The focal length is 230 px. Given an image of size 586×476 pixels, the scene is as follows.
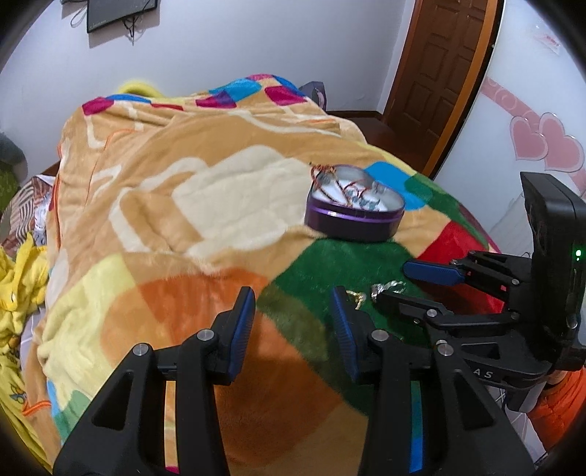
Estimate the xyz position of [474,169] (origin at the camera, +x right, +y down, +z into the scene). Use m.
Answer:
(0.917, -0.337, 0.827)

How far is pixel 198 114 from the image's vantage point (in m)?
0.31

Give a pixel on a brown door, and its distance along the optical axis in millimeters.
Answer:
[436, 73], 1148 millimeters

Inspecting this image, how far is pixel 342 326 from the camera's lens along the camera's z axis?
0.09 metres

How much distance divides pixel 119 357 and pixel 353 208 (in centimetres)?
20.6

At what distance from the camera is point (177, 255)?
16.4cm

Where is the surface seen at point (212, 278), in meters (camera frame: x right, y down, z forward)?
(-0.065, 0.035, 0.172)

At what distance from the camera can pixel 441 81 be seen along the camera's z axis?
1.15 meters

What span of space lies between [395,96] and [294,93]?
1597mm

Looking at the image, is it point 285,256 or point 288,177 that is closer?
point 285,256

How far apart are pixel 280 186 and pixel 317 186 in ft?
0.22

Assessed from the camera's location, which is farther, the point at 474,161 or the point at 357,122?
the point at 357,122

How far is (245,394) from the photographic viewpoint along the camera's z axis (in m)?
0.10

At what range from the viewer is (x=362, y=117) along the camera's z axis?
1881 mm

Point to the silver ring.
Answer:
(385,287)

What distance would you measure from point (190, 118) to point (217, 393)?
1.188 ft

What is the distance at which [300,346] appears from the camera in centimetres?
13.6

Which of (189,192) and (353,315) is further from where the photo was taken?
(189,192)

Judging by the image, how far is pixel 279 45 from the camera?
1036 millimetres
